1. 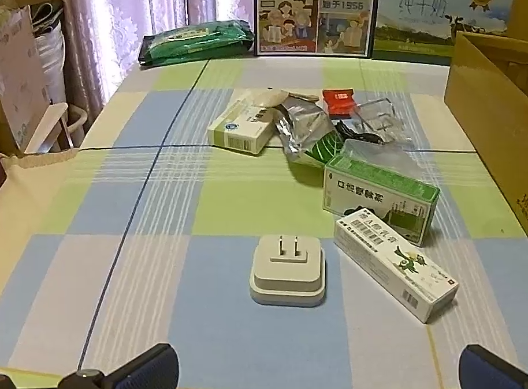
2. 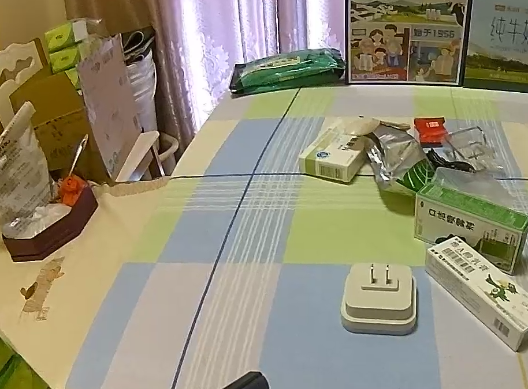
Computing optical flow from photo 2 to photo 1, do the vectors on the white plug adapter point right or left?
left
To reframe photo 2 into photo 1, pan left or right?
right
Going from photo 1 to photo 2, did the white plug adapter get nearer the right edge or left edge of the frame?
right edge
